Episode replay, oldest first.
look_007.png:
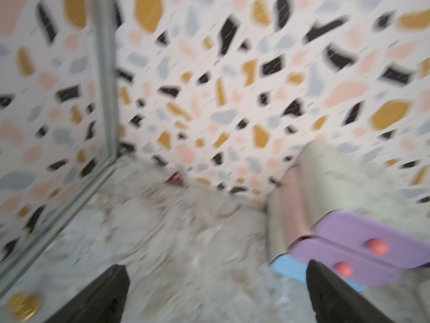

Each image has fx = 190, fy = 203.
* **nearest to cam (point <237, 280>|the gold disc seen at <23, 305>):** the gold disc seen at <23, 305>
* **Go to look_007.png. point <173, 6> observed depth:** 34.1 cm
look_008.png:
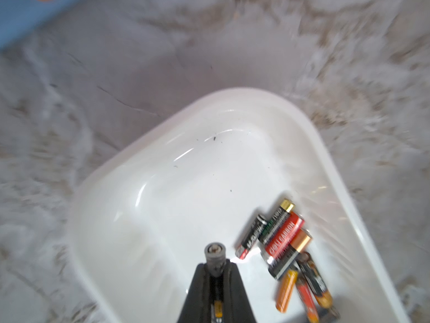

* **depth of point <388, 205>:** 16.9 cm
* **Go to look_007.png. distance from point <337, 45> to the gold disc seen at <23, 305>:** 62.0 cm
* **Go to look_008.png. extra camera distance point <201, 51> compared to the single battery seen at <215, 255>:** 6.7 cm
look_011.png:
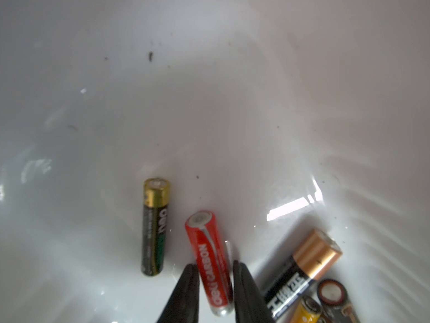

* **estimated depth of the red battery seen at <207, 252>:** 8.2 cm
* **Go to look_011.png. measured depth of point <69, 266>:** 9.4 cm
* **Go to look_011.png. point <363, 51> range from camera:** 6.5 cm
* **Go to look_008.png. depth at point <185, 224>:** 17.5 cm
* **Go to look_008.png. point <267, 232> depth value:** 16.9 cm
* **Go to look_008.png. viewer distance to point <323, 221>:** 17.3 cm
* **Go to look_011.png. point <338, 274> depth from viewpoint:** 9.6 cm
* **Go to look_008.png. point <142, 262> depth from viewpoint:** 18.3 cm
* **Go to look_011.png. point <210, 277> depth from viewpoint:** 8.5 cm
